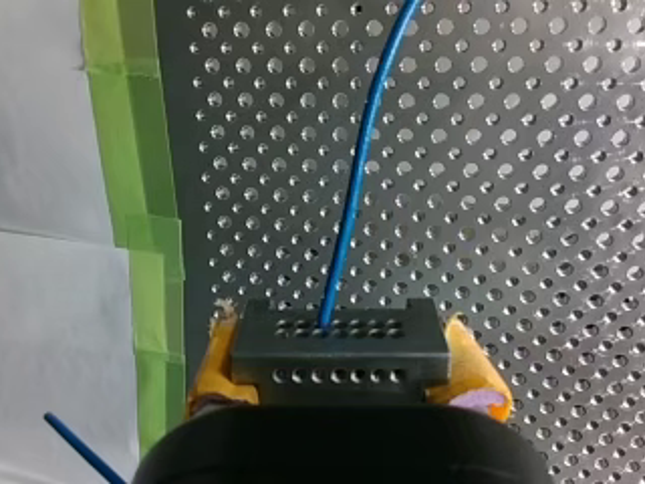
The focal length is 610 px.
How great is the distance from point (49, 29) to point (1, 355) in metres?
0.272

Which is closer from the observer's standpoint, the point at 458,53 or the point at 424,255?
the point at 458,53

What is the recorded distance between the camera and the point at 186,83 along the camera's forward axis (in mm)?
387

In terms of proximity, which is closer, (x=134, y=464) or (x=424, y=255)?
(x=424, y=255)

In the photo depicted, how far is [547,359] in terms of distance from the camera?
0.397 meters

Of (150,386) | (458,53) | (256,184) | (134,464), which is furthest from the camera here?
(134,464)

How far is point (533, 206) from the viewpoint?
36.9cm

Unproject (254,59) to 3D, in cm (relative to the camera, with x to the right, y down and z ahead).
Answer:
(-4.1, -11.1, 37.3)

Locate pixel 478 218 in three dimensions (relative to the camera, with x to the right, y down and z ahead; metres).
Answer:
(0.097, -0.014, 0.376)

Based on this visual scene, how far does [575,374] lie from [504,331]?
5.4 cm

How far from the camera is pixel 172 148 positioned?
1.321 ft

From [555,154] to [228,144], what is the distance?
0.200 metres

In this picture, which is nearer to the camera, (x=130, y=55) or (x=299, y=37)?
(x=299, y=37)

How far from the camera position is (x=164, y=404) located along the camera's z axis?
474 mm

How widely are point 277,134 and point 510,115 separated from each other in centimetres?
14.2

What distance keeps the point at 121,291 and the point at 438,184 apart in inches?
9.57

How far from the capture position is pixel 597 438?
407mm

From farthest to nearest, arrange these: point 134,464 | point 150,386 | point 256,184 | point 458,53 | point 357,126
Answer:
point 134,464 → point 150,386 → point 256,184 → point 357,126 → point 458,53

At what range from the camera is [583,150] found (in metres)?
0.350

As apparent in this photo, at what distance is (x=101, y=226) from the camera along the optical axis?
0.433 m

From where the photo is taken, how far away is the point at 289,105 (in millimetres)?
377

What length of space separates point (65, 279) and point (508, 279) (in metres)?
0.320

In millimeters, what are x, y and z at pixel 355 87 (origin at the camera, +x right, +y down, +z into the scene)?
(20, -93, 369)
